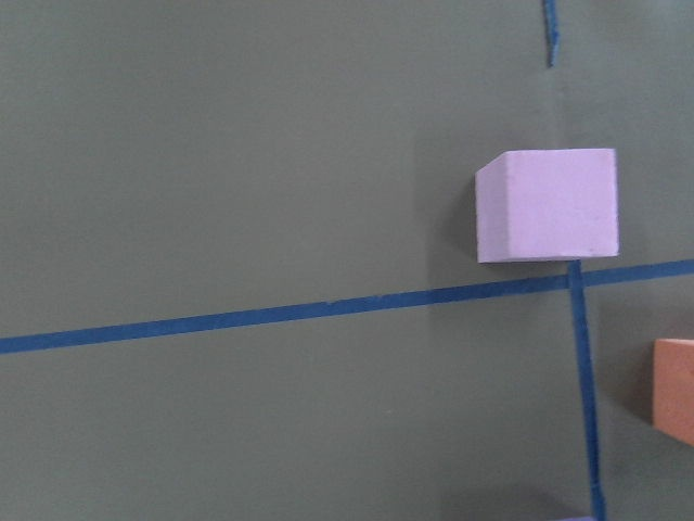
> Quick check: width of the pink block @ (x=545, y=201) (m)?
0.080 metres.
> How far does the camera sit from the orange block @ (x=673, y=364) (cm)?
32.0 centimetres.
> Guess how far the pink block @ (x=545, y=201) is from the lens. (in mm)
279 millimetres.
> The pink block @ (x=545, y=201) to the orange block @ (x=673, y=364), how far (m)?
0.145 metres.
